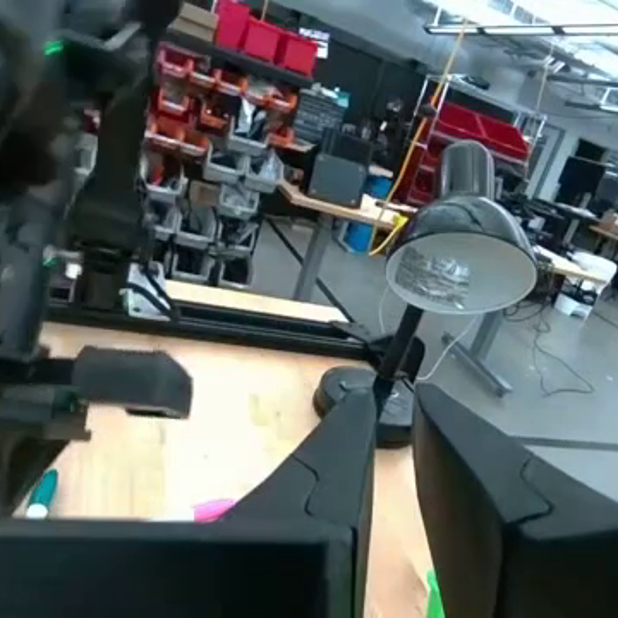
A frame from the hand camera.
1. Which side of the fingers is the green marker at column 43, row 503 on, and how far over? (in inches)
8.3 inches left.
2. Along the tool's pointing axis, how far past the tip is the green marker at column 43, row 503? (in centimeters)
21.1 centimeters.
